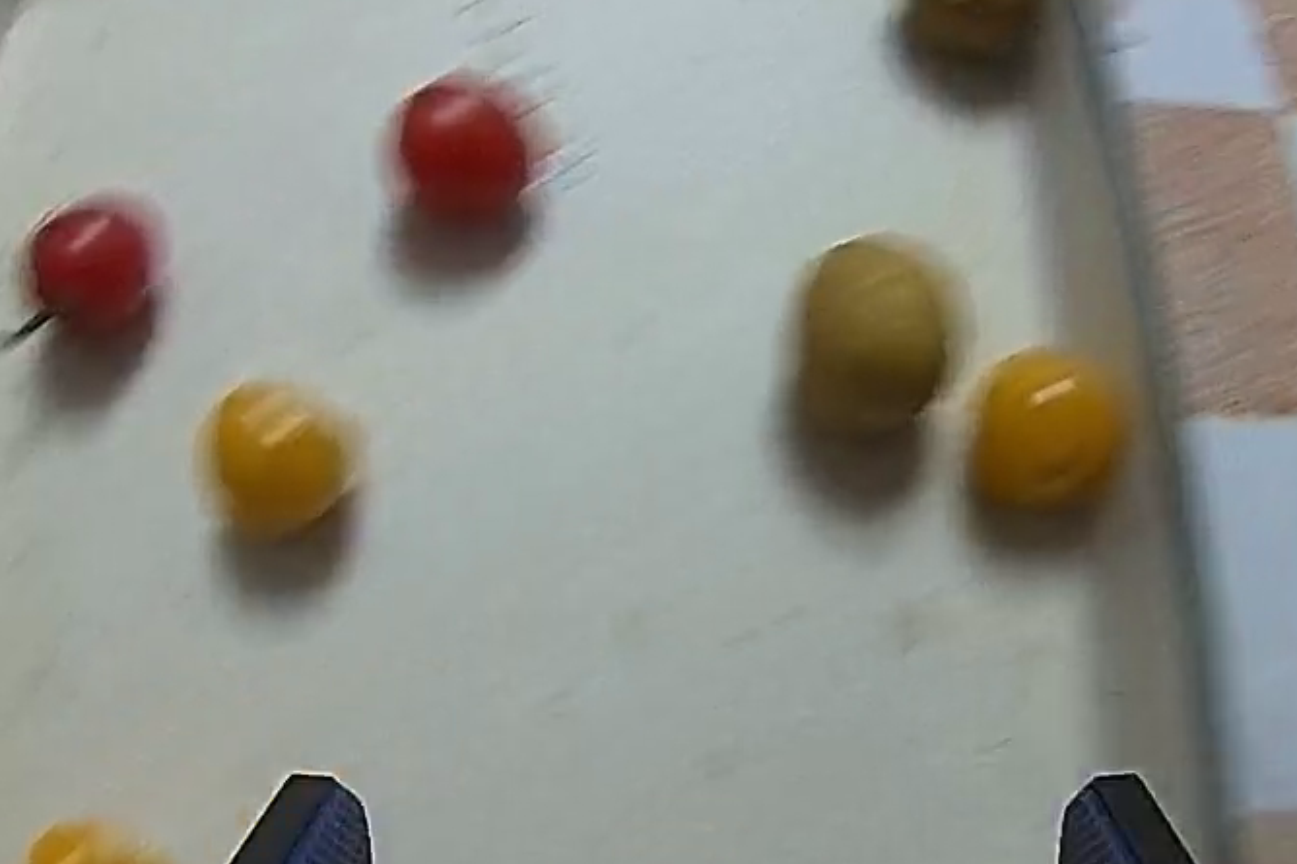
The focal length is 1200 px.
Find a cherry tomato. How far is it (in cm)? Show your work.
Pixel: (463, 146)
Edge pixels: (395, 147), (529, 147)
Size in pixels = 529 - 395 = 134 px
Physical size ≈ 2.1 cm
Distance = focal length * physical size / size in pixels = 1200 * 2.1 / 134 = 18.8 cm
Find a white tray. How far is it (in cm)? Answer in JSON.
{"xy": [709, 742], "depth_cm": 16.6}
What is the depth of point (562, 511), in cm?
17.6
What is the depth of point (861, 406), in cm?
16.7
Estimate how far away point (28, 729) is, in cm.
16.0
